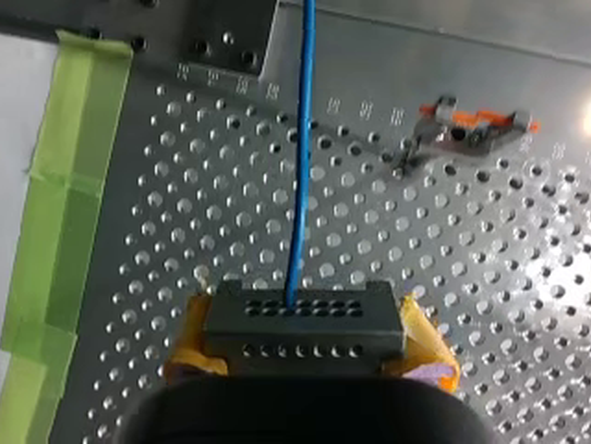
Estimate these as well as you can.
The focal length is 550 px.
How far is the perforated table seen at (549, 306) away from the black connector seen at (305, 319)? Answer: 27.5 cm
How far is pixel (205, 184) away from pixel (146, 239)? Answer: 5.4 cm
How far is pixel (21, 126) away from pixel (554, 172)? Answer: 34.3 cm
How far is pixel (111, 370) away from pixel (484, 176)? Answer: 27.2 cm
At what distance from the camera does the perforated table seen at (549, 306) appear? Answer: 34.4 cm
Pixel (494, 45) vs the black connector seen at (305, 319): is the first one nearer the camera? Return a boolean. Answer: false
